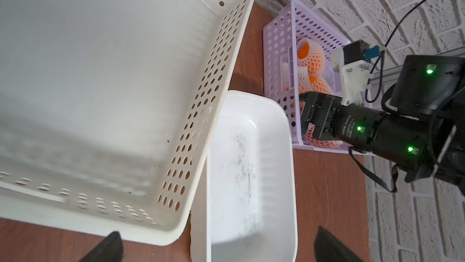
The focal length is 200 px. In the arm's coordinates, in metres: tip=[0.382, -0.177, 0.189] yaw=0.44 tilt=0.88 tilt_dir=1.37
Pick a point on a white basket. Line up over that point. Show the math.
White basket: at (93, 42)
Where the gripper would land: (134, 195)
Offset right in the image ~ -0.059 m
Offset up in the image ~ 0.168 m
Image right, in the arm's axes = (cos(yaw), sin(yaw)) = (cos(0.44), sin(0.44)) = (0.905, 0.426)
Image up, in the arm's axes = (-sin(yaw), cos(yaw)) = (-0.426, 0.905)
Move = offset right * image right + offset up * image up = -0.059 * (0.905, 0.426) + 0.168 * (-0.426, 0.905) = (-0.125, 0.127) m
Target = tip + move = (0.382, -0.177) + (-0.125, 0.127) = (0.257, -0.050) m
Distance to move = sqrt((-0.125)**2 + 0.127**2) = 0.178 m
Lined up already (within 0.02 m)? 0.178 >= 0.02, so no
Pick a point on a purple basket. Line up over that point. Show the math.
Purple basket: at (281, 81)
Where the gripper would land: (134, 195)
Offset right in the image ~ 0.225 m
Offset up in the image ~ 0.171 m
Image right, in the arm's axes = (cos(yaw), sin(yaw)) = (cos(0.44), sin(0.44)) = (0.905, 0.426)
Image up, in the arm's axes = (-sin(yaw), cos(yaw)) = (-0.426, 0.905)
Move = offset right * image right + offset up * image up = 0.225 * (0.905, 0.426) + 0.171 * (-0.426, 0.905) = (0.131, 0.251) m
Target = tip + move = (0.382, -0.177) + (0.131, 0.251) = (0.513, 0.074) m
Distance to move = sqrt(0.131**2 + 0.251**2) = 0.283 m
Lined up already (within 0.02 m)? 0.283 >= 0.02, so no
